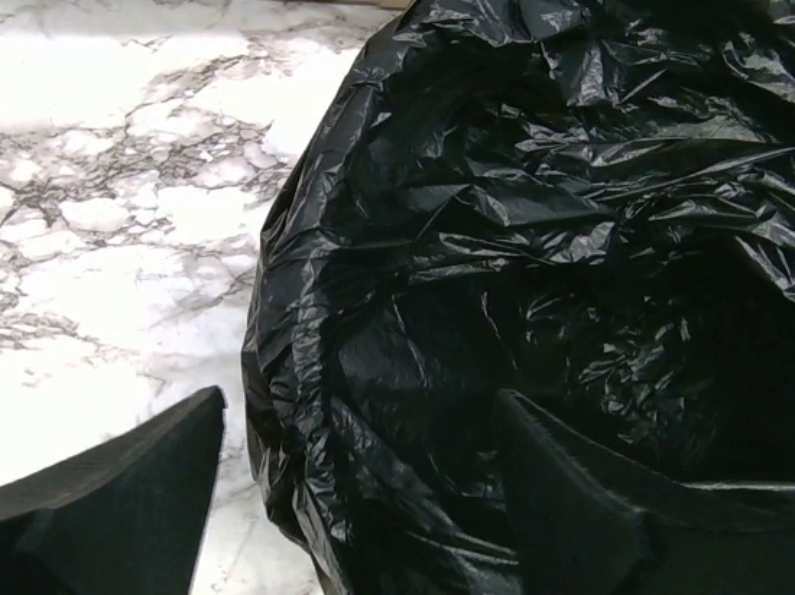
**Relative to where the hand is now, is the trash bag at (560, 200) left or right?**
Relative to the end effector, the trash bag at (560, 200) falls on the right.

**What depth would a depth sensor at the camera report for the trash bag at (560, 200) in centimetres?**
The trash bag at (560, 200) has a depth from the camera of 18.9 cm.

